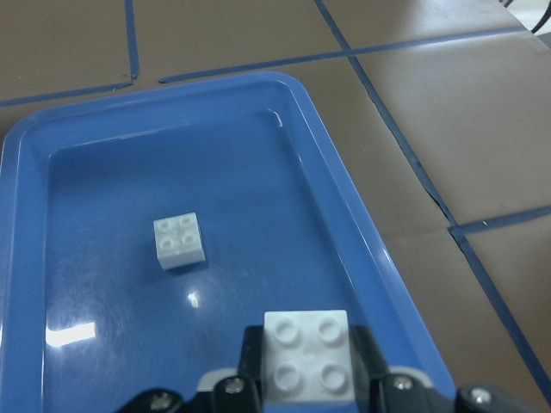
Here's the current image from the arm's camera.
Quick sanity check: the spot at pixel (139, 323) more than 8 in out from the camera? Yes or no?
yes
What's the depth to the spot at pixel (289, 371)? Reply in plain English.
The spot at pixel (289, 371) lies at roughly 0.134 m from the camera.
